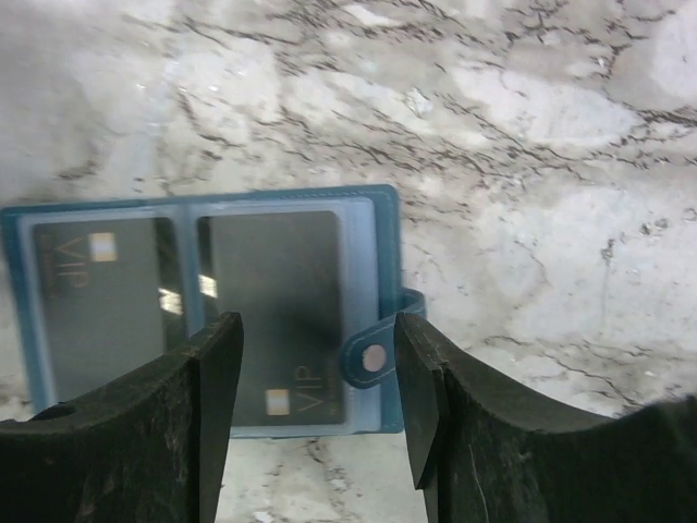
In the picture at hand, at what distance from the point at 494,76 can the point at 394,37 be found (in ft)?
0.14

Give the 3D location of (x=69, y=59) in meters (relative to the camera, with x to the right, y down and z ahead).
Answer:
(-0.108, -0.078, 0.179)

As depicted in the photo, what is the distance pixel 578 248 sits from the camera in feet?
0.64

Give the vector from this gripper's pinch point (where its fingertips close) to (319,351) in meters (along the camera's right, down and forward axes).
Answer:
(-0.003, 0.018, 0.048)

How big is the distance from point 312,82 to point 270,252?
68mm

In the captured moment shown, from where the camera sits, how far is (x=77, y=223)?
0.19 meters

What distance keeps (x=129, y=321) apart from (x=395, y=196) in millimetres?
122

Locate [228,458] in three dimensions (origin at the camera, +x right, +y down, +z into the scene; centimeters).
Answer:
(-5.3, 8.7, 20.6)

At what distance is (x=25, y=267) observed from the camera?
190 millimetres

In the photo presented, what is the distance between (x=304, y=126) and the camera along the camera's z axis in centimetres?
18.5

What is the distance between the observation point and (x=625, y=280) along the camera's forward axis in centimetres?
19.8

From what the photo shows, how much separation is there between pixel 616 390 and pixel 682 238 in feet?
0.23

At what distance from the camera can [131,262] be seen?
191 mm

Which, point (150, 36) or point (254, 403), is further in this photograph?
point (254, 403)

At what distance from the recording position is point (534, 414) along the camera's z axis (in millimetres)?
70

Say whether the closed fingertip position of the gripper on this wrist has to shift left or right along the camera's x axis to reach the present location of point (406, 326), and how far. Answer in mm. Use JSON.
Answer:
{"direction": "right", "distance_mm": 26}

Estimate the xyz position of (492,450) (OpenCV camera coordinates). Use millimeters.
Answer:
(19, 25, 62)

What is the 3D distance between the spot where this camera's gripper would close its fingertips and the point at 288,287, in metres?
0.05

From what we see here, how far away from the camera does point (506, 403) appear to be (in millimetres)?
78

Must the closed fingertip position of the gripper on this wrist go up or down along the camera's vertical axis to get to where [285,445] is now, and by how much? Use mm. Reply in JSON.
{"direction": "down", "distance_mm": 61}

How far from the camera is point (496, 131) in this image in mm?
187

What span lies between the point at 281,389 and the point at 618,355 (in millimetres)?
145

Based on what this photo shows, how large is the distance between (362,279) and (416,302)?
0.03 metres
